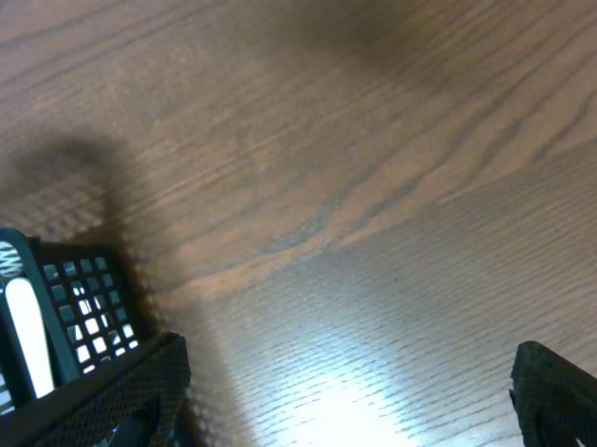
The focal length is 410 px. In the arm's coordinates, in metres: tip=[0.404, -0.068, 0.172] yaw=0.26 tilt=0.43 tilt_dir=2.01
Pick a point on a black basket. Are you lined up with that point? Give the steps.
Black basket: pixel (95, 328)
Spot straight below the gripper: (370, 272)
Offset right in the picture ~ -0.161 m
Offset up in the picture ~ -0.030 m
Picture right, in the arm's axes = (cos(yaw), sin(yaw)) = (cos(0.26), sin(0.26)) = (0.966, 0.257)
Picture up, in the arm's axes = (-sin(yaw), cos(yaw)) = (-0.257, 0.966)
Move = offset right * picture right + offset up * picture up = -0.161 * (0.966, 0.257) + (-0.030) * (-0.257, 0.966) = (-0.148, -0.070) m
Goal = tip + move = (0.404, -0.068) + (-0.148, -0.070) = (0.256, -0.138) m
Length of the move = sqrt((-0.148)**2 + (-0.070)**2) = 0.164 m
Lined up (within 0.02 m)? 0.164 >= 0.02, so no
